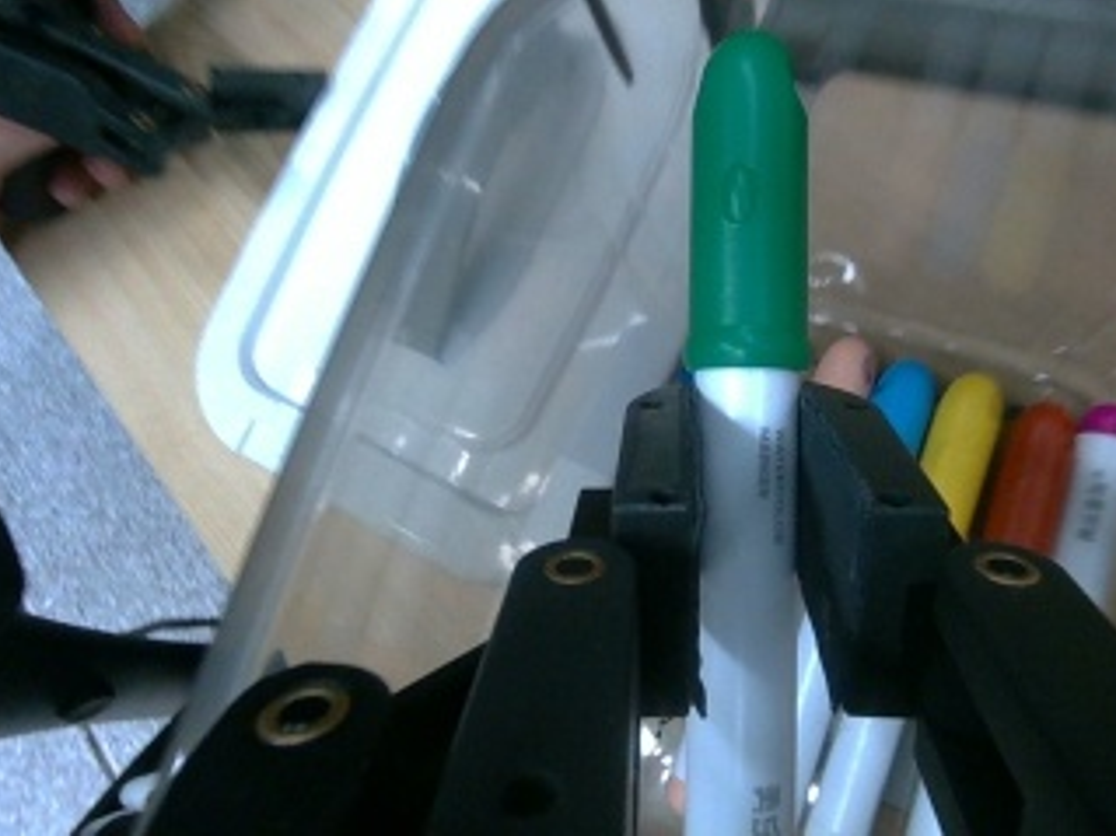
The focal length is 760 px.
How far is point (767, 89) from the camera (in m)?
0.097
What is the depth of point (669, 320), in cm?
23.7
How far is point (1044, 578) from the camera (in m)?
0.071
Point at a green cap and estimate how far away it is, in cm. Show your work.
Position in the image: (750, 113)
Endpoints: (694, 201), (806, 201)
Span in the image = 806 - 694 = 112 px
True span ≈ 1.5 cm
Depth = focal length * true span / span in the image = 760 * 1.5 / 112 = 10.2 cm
